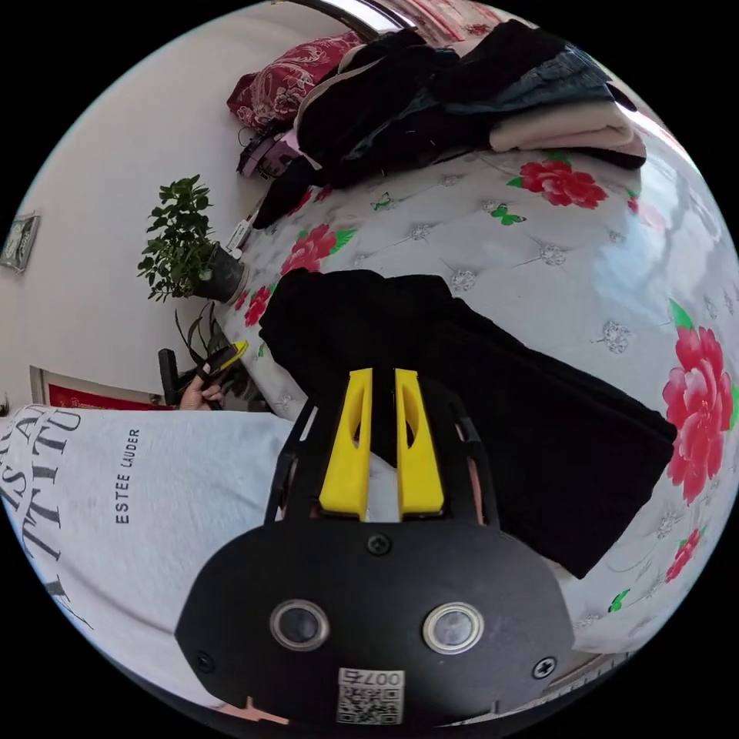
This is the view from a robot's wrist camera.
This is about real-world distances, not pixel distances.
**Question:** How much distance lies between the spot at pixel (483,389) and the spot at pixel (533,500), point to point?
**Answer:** 12.6 centimeters.

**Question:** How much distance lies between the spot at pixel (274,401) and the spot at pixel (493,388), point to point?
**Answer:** 38.4 centimeters.

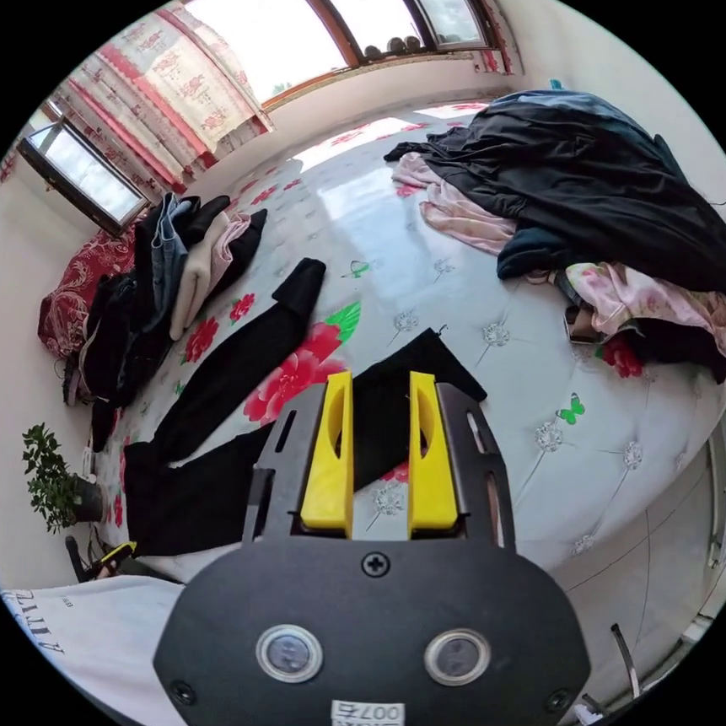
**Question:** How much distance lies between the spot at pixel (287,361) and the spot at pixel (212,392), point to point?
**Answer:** 19.5 centimeters.

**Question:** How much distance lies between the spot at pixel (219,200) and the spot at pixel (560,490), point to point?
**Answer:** 95.2 centimeters.

